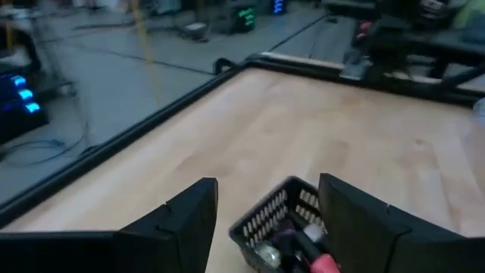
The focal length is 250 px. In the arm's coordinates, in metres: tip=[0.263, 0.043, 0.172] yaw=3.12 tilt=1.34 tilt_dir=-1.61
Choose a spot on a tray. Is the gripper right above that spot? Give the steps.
Tray: at (282, 222)
Going straight down, the gripper lands: below the image
Error right in the image ≈ 0.039 m
Error up in the image ≈ 0.103 m
Image right, in the arm's axes = (cos(yaw), sin(yaw)) = (cos(3.12), sin(3.12)) = (-1.000, 0.022)
Image up, in the arm's axes = (-sin(yaw), cos(yaw)) = (-0.022, -1.000)
Move = error right × image right + error up × image up = 0.039 × (-1.000, 0.022) + 0.103 × (-0.022, -1.000) = (-0.041, -0.102) m
Goal = tip + move = (0.263, 0.043) + (-0.041, -0.102) = (0.222, -0.059) m
Distance to move = √((-0.041)² + (-0.102)²) = 0.110 m
Lined up (within 0.02 m)? 0.110 ≥ 0.02, so no
